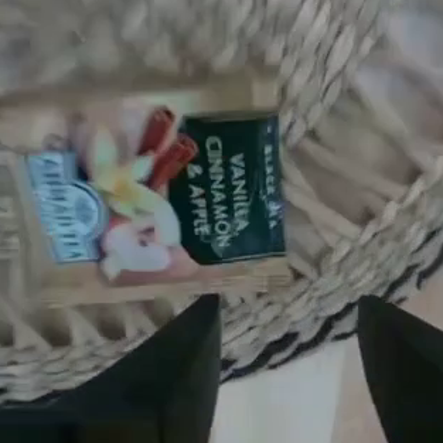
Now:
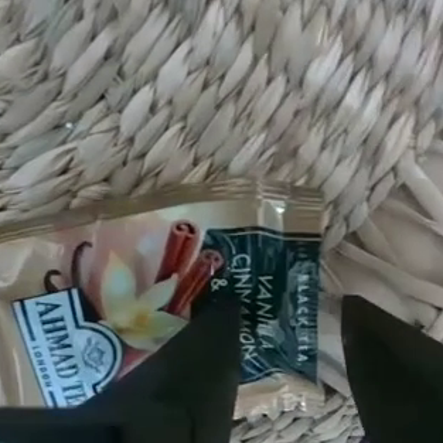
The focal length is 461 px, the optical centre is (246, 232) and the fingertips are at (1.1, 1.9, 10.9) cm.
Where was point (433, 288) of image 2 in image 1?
[381, 181]
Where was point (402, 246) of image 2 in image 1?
[356, 145]
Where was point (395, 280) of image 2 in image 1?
[350, 175]
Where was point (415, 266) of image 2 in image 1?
[366, 161]
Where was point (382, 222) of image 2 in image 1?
[335, 122]
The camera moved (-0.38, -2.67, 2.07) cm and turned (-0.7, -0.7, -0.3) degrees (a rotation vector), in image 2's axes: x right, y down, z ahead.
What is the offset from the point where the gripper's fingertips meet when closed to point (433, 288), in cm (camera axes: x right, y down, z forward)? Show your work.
Match in image 1: (381, 181)
Lens distortion: small
Corrected for the turn = (381, 181) rotated by (0.7, 0.7, 0.3) degrees = (388, 176)
Parallax in y = 176 − 288 = -112 px
Pixels from centre = 176 − 232 = -56 px
Depth = (focal length × move down − pixels from centre × move ahead) ÷ parallax = (461 × (-2.67) − (-56) × 2.07) ÷ (-112) = (-1230.87 − (-115.92)) ÷ (-112) = -1114.95 ÷ (-112) = 10.0 cm
Right of the camera = (x − centre x) × depth ÷ focal length = (433 − 246) × 10.0 ÷ 461 = 4.1 cm
Down from the camera = (y − centre y) × depth ÷ focal length = (288 − 232) × 10.0 ÷ 461 = 1.2 cm
Offset = (right, down, depth) − fingertips = (4.1, 1.2, 10.0) − (1.1, 1.9, 10.9) = (3.0, -0.7, -0.9) cm
Would closing now pinch that exact spot? maybe
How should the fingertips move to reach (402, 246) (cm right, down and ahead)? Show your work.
Match in image 1: (356, 145)
Lens distortion: small
Corrected for the turn = (356, 145) rotated by (0.7, 0.7, 0.3) degrees = (363, 139)
Parallax in y = 139 − 246 = -107 px
Pixels from centre = 139 − 232 = -93 px
Depth = (focal length × move down − pixels from centre × move ahead) ÷ parallax = (461 × (-2.67) − (-93) × 2.07) ÷ (-107) = (-1230.87 − (-192.51)) ÷ (-107) = -1038.36 ÷ (-107) = 9.7 cm
Right of the camera = (x − centre x) × depth ÷ focal length = (402 − 246) × 9.7 ÷ 461 = 3.3 cm
Down from the camera = (y − centre y) × depth ÷ focal length = (246 − 232) × 9.7 ÷ 461 = 0.3 cm
Offset = (right, down, depth) − fingertips = (3.3, 0.3, 9.7) − (1.1, 1.9, 10.9) = (2.2, -1.6, -1.2) cm
Would closing now pinch that exact spot? no
